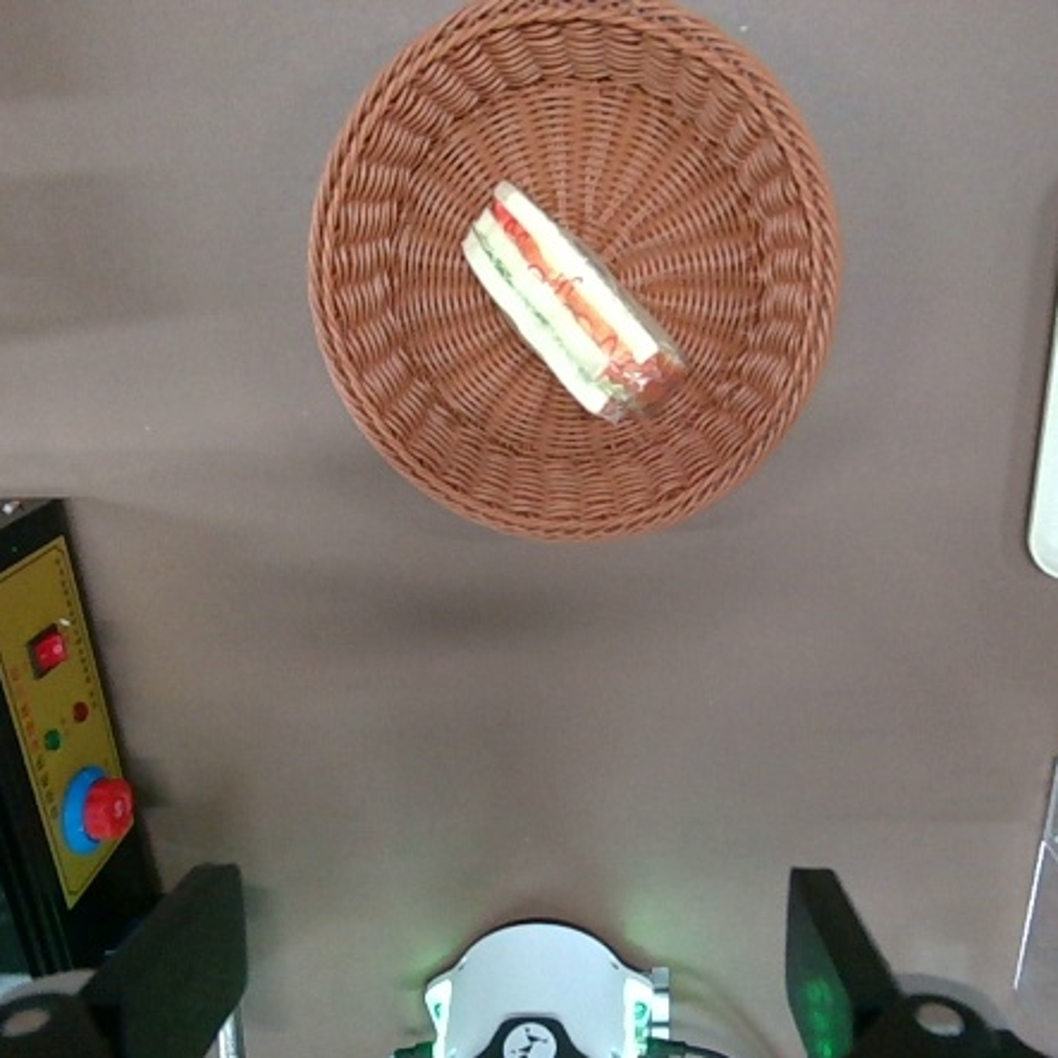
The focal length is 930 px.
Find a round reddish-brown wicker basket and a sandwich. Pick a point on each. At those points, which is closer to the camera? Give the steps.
Round reddish-brown wicker basket: pixel (419, 385), depth ≈ 56.7 cm
Sandwich: pixel (567, 302), depth ≈ 47.2 cm
Depths: 47.2 < 56.7
Closer: sandwich
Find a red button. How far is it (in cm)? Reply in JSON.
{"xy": [48, 650], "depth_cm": 58.8}
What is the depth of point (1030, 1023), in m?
0.787
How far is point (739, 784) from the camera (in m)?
0.697
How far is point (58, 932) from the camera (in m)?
0.598
